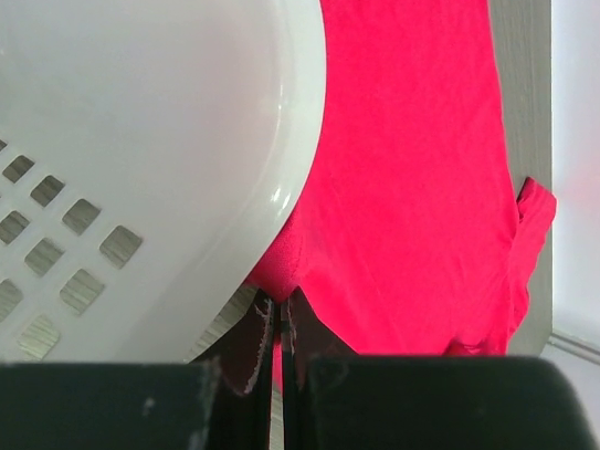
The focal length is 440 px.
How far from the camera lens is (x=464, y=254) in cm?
41.4

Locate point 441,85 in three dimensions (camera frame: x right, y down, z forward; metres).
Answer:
(0.100, -0.099, 0.312)

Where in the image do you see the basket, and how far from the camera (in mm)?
(102, 136), 154 mm

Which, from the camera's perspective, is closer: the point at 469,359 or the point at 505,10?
the point at 469,359

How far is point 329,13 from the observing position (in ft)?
0.734

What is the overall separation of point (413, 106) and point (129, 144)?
0.668ft

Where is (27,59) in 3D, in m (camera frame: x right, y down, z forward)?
(-0.088, -0.054, 0.139)

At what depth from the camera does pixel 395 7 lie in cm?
25.5

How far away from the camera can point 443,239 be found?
0.376 metres

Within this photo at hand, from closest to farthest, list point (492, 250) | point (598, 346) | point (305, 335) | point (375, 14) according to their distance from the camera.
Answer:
point (305, 335) → point (375, 14) → point (492, 250) → point (598, 346)

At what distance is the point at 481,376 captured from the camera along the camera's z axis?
34mm

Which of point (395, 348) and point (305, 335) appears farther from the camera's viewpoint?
point (395, 348)

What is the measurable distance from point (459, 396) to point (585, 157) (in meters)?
0.615

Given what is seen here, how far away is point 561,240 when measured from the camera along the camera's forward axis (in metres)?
0.678

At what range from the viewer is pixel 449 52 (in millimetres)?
307

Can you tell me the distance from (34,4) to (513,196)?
45.3 cm

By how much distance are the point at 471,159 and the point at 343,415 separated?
14.77 inches

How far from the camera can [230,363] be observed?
0.254 ft
